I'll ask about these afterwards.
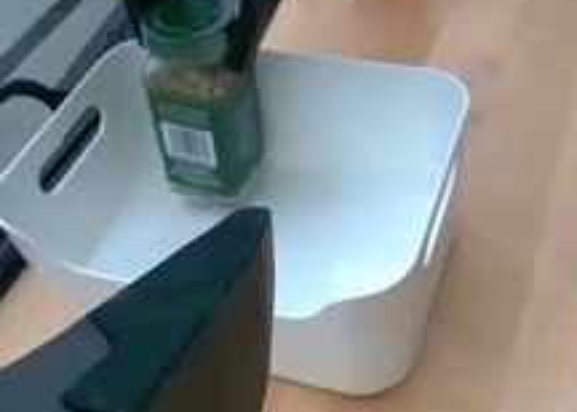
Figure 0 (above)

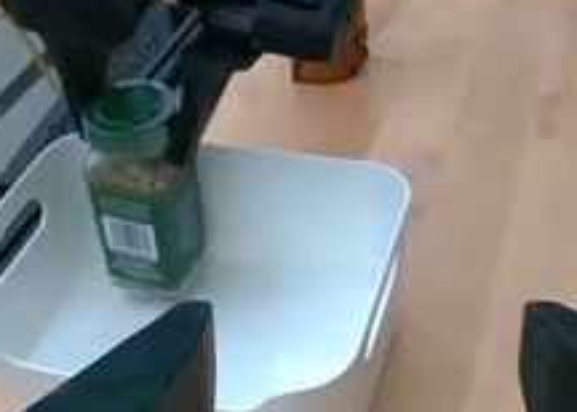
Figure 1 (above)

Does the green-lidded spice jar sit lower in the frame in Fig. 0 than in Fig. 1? no
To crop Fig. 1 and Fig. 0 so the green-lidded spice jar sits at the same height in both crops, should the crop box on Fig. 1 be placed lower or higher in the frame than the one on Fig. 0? lower
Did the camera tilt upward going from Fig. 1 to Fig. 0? no
